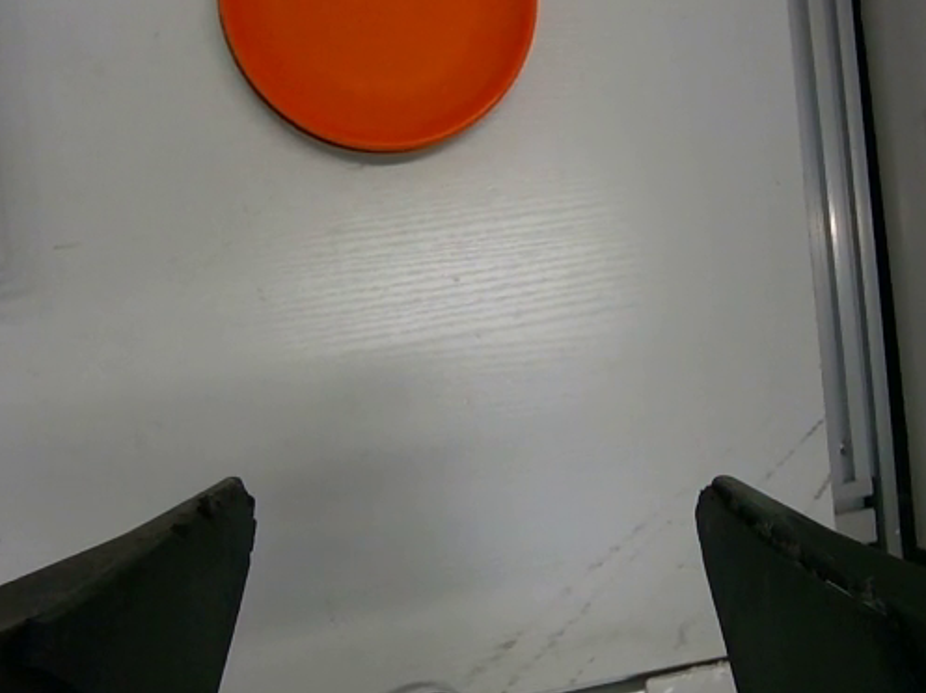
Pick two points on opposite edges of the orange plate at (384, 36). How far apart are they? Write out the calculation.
Physical size ≈ 14.9 cm
Edges: (228, 38), (531, 38)
Size in the image = 531 − 228 = 303 px
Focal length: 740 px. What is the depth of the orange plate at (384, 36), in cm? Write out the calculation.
Depth = focal length × physical size / size in the image = 740 × 14.9 / 303 = 36.4 cm
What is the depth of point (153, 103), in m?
0.36
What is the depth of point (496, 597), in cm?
40.2
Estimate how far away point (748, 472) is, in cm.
42.1
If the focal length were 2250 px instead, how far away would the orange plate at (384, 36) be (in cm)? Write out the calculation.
Depth = focal length × physical size / size in the image = 2250 × 14.9 / 303 = 110.6 cm
